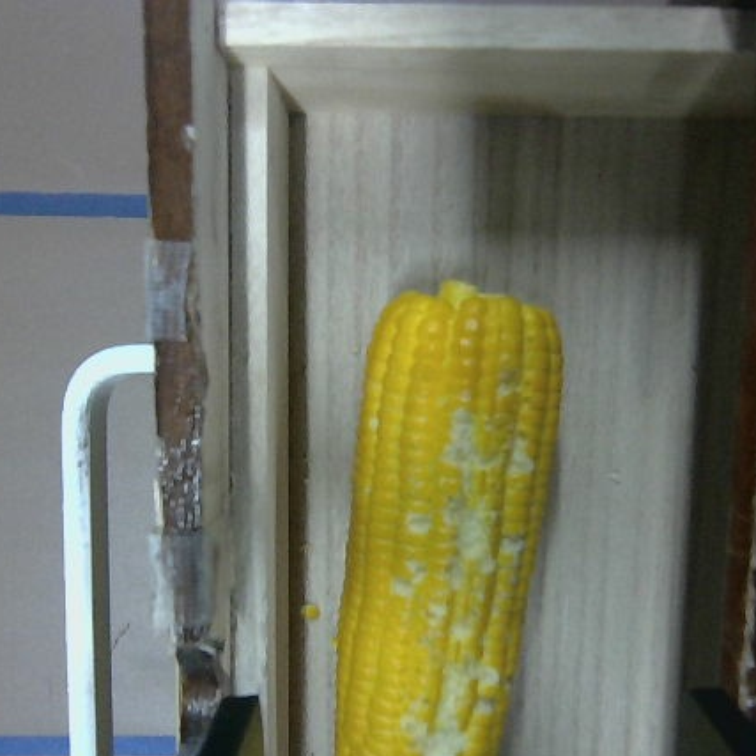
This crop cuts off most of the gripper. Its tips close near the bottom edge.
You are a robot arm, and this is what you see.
The TCP reaches the white metal handle near (94, 379) after a tool-frame translation of 4 inches left, 3 inches up and 2 inches forward.
